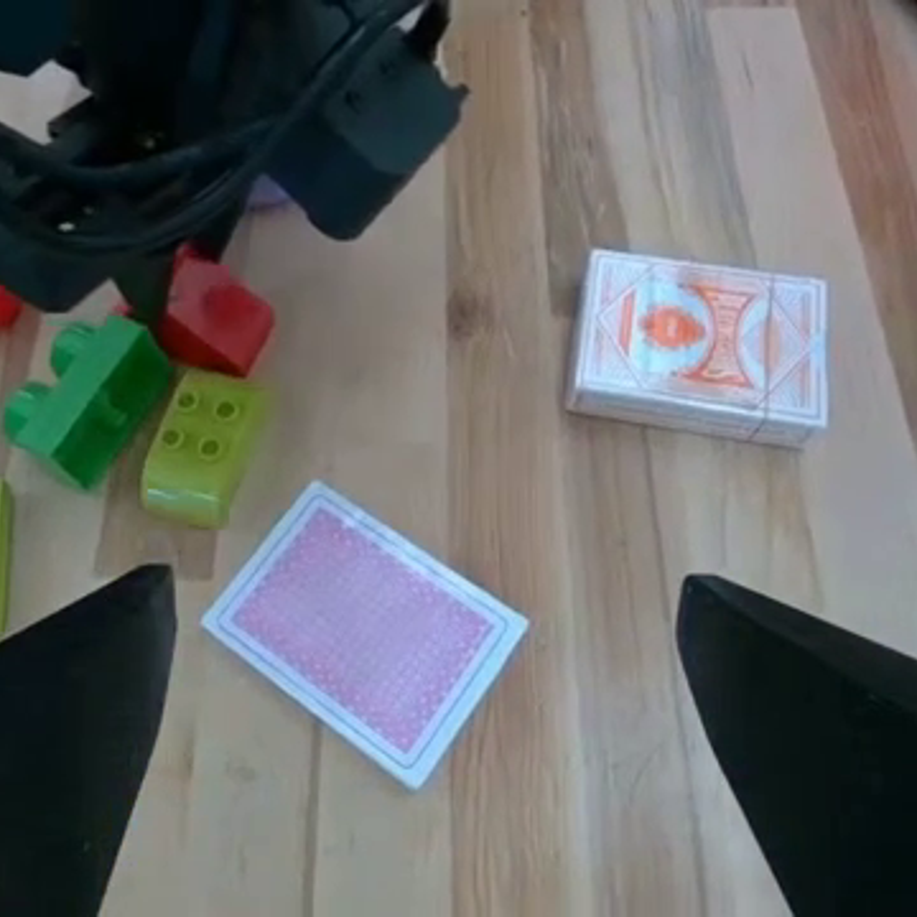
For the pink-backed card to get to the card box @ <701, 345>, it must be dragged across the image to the right.
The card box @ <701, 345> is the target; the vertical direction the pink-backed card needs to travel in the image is up.
